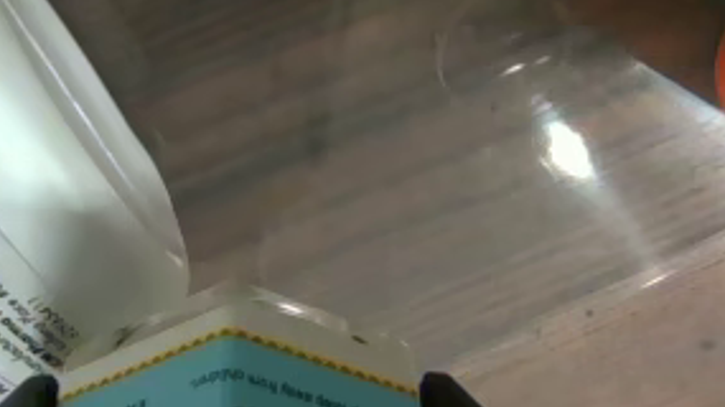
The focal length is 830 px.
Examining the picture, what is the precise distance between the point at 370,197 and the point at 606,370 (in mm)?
61

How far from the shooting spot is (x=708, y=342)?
163 millimetres

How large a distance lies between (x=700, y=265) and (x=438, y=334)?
1.86 inches

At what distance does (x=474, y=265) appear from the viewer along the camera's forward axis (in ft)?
0.464

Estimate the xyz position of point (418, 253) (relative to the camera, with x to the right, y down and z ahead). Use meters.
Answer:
(0.008, 0.008, 0.138)

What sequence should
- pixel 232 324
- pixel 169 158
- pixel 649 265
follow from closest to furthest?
pixel 232 324
pixel 169 158
pixel 649 265

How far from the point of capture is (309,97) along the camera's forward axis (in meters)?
0.119

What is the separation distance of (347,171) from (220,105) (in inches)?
0.89

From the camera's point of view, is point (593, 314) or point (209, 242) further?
point (593, 314)

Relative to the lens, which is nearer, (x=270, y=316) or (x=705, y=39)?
(x=270, y=316)

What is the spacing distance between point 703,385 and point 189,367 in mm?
123

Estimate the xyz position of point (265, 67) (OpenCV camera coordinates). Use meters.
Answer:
(-0.014, -0.019, 0.115)

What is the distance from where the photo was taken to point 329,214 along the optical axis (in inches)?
5.11

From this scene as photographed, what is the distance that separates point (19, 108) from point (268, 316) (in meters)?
0.032

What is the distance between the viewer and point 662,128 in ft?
0.448

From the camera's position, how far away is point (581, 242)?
0.144m

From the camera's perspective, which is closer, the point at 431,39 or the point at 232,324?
the point at 232,324

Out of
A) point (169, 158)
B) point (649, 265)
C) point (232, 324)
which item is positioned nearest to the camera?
point (232, 324)

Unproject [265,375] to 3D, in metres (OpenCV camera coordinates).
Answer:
(-0.009, 0.015, 0.077)

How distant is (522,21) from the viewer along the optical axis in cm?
12.1

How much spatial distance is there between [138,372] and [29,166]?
23 millimetres

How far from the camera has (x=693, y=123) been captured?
0.450ft

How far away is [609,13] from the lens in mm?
124
